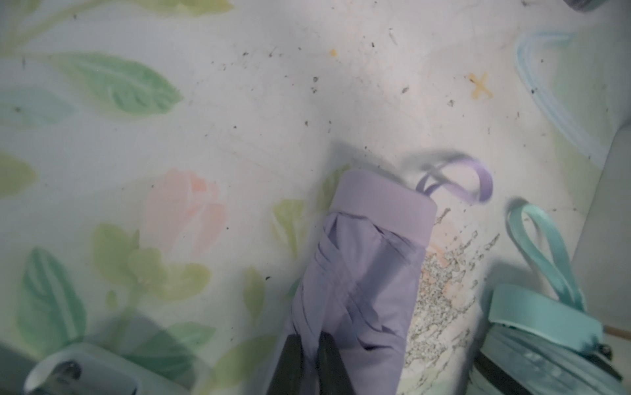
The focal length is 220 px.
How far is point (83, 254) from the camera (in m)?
0.10
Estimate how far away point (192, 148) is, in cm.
11.0
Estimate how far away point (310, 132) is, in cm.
12.6
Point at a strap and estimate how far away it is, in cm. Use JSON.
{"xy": [472, 198], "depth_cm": 15.0}
